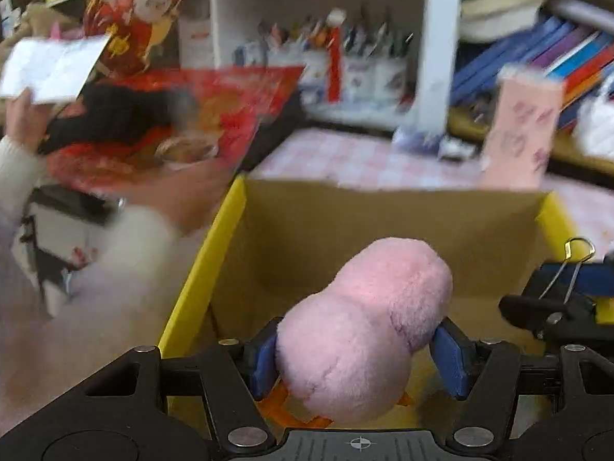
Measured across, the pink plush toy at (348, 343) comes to 1.6 inches.
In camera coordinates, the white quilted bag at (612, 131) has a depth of 19.2 inches.
